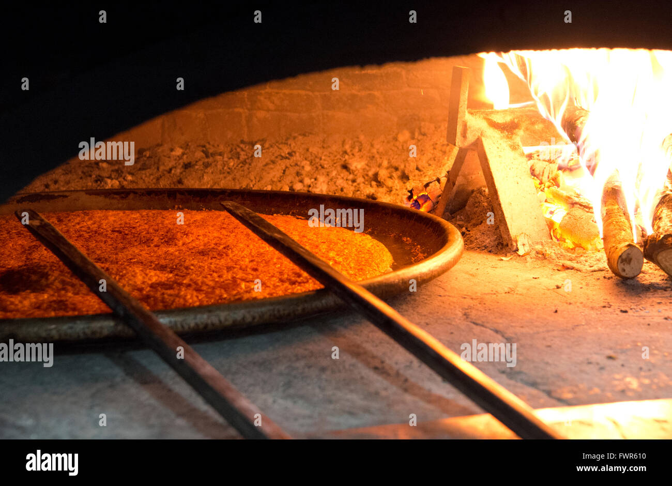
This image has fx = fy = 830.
What distance is the metal rod seen at (403, 333) from the camera at? Answer: 87.2 centimeters
What distance is the brick seen at (307, 82) from the camera at? Answer: 173.8 centimeters
What distance is the split firewood seen at (619, 232) from the camera at? Answer: 122.7 centimeters
